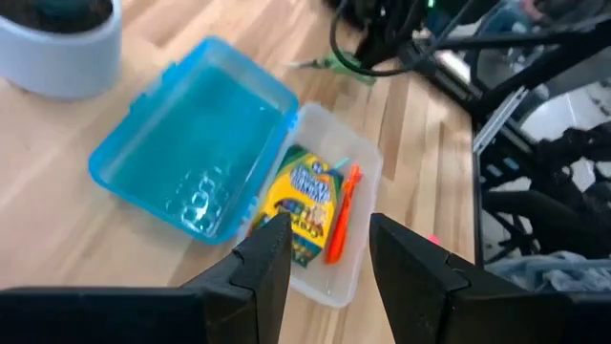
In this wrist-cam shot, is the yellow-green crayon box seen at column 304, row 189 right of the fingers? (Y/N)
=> N
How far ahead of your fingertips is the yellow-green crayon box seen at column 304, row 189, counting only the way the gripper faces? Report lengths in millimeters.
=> 204
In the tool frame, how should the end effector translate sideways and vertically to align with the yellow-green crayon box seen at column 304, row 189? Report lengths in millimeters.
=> 15 to the left; 70 down
